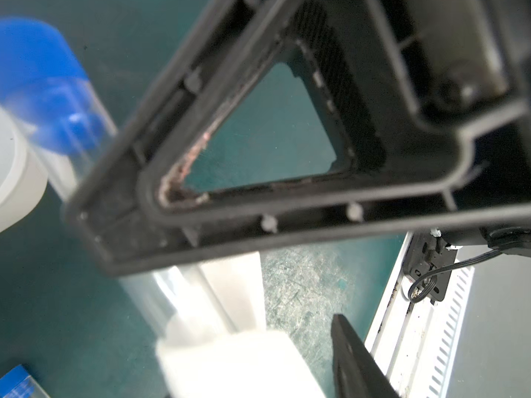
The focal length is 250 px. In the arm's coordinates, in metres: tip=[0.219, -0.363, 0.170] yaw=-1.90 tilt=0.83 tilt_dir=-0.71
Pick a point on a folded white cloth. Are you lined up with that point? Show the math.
Folded white cloth: pixel (238, 370)
Going straight down, the gripper lands at: (218, 296)
Gap right in the picture ≈ -0.025 m (as if seen from straight overhead; perspective puts the point's pixel right of the landing spot)
Gap up in the picture ≈ 0.003 m
Picture right, in the arm's axes = (cos(yaw), sin(yaw)) = (cos(-1.90), sin(-1.90)) = (-0.323, -0.946)
Picture up, in the arm's axes = (-sin(yaw), cos(yaw)) = (0.946, -0.323)
Move = gap right * picture right + gap up * picture up = -0.025 * (-0.323, -0.946) + 0.003 * (0.946, -0.323) = (0.011, 0.023) m
Goal = tip + move = (0.219, -0.363) + (0.011, 0.023) = (0.230, -0.340) m
Distance to move = sqrt(0.011^2 + 0.023^2) = 0.025 m
Lined up (within 0.02 m)? 0.025 >= 0.02, so no
